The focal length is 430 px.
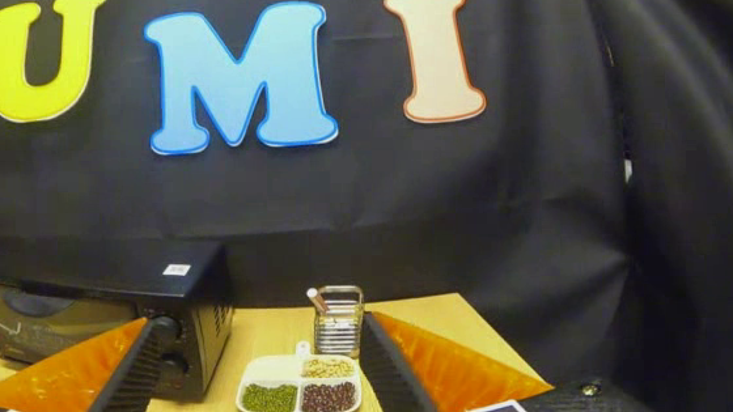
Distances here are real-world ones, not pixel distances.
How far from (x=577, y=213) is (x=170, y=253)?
742 millimetres

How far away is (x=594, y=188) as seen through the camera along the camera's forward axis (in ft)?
2.504

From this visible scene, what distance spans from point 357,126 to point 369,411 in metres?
0.503

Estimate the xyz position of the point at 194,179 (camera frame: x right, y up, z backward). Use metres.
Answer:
(-0.297, 0.048, -0.683)

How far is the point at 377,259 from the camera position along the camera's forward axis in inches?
30.05

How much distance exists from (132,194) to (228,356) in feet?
1.219

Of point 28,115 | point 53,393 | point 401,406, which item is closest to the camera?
point 53,393

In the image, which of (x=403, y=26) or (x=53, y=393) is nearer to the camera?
(x=53, y=393)

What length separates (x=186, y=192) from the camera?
0.685 metres

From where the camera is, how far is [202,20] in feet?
2.072

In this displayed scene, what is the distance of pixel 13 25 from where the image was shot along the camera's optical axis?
1.855 ft

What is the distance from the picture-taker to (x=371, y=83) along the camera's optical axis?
697mm

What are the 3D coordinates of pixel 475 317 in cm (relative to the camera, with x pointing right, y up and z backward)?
(20.5, -22.6, -71.6)

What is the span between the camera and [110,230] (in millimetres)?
676

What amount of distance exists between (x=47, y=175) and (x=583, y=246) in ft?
3.559

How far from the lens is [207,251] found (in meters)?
0.558

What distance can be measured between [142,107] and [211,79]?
0.471 ft

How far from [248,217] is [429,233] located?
329 millimetres

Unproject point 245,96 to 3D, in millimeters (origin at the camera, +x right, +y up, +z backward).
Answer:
(-201, 211, -664)

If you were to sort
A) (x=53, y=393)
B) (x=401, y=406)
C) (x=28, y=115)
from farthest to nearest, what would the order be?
(x=28, y=115) → (x=401, y=406) → (x=53, y=393)

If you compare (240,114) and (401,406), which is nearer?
(401,406)

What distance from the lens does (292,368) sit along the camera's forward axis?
0.537 metres

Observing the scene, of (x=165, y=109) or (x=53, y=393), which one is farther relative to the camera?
(x=165, y=109)
